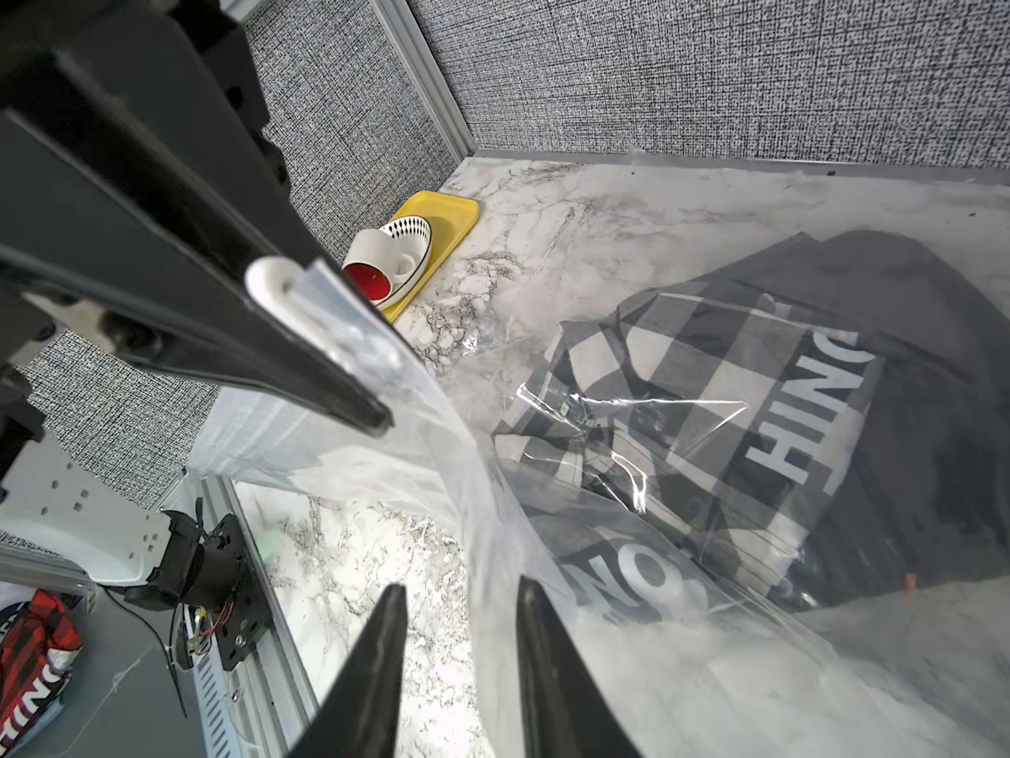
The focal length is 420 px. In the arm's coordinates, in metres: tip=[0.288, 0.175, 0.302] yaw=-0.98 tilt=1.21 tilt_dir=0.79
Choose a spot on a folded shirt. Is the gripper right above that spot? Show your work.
Folded shirt: at (723, 407)
Going straight down, the gripper lands at: (660, 705)
Gap right in the image ≈ 0.096 m
Gap up in the image ≈ 0.151 m
Image right, in the arm's axes = (cos(yaw), sin(yaw)) = (cos(-0.98), sin(-0.98)) = (0.557, -0.830)
Image up, in the arm's axes = (-sin(yaw), cos(yaw)) = (0.830, 0.557)
Move = gap right × image right + gap up × image up = 0.096 × (0.557, -0.830) + 0.151 × (0.830, 0.557) = (0.179, 0.004) m
Target = tip + move = (0.288, 0.175) + (0.179, 0.004) = (0.467, 0.179) m
Length of the move = √(0.179² + 0.004²) = 0.179 m
Lined up (within 0.02 m)? 0.179 ≥ 0.02, so no
